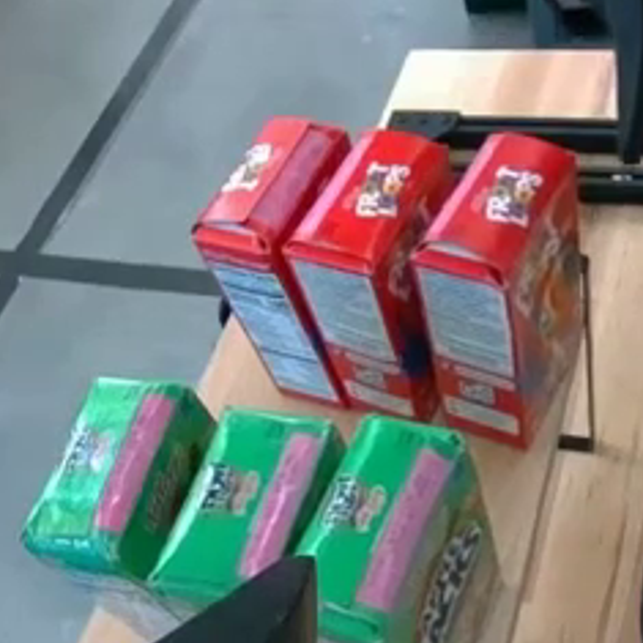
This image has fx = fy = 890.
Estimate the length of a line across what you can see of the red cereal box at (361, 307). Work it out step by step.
Actual size ≈ 12.6 cm
Edge pixels: (356, 402), (373, 131)
Apparent size = √((373 − 356)² + (402 − 131)²) = 272 px
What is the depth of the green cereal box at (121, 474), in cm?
31.3
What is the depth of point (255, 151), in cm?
37.9
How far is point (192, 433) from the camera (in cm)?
33.6
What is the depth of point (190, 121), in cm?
230.1
